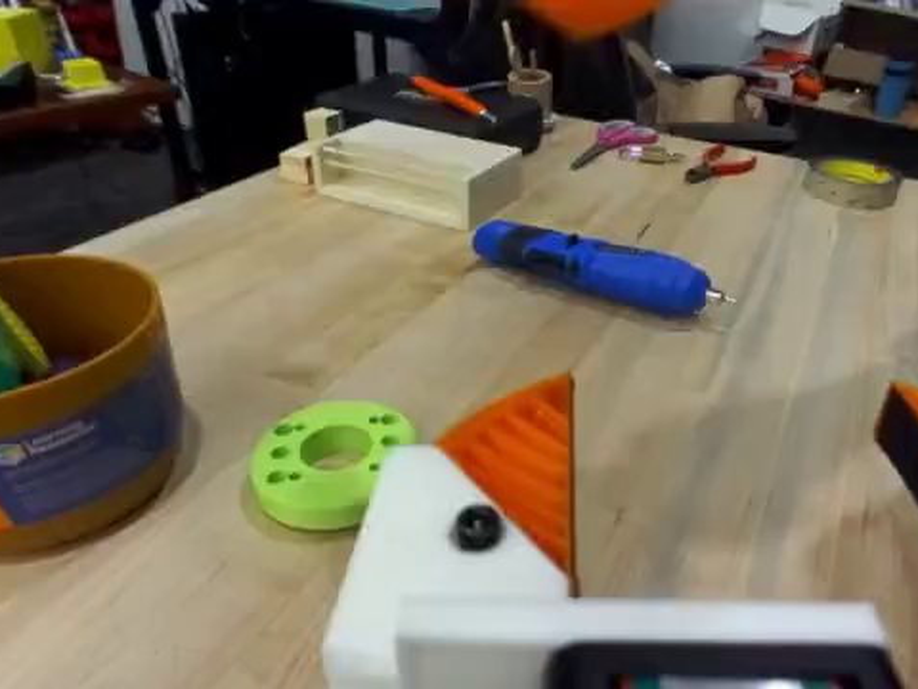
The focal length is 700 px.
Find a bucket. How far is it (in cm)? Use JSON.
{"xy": [52, 422], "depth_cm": 29.5}
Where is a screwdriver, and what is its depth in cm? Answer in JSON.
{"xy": [597, 268], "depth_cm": 55.1}
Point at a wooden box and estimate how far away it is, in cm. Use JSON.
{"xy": [406, 171], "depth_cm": 68.4}
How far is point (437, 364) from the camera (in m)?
0.48
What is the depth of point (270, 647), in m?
0.30
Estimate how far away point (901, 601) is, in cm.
34.1
